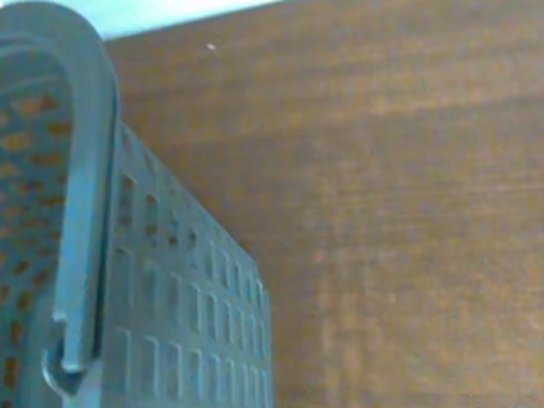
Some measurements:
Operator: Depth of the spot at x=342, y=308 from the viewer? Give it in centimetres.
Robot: about 46.6 cm
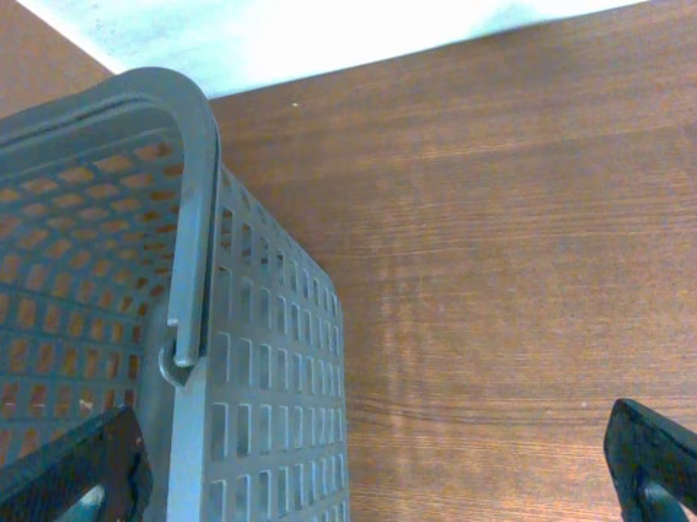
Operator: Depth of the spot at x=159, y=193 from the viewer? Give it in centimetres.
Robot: about 38.9 cm
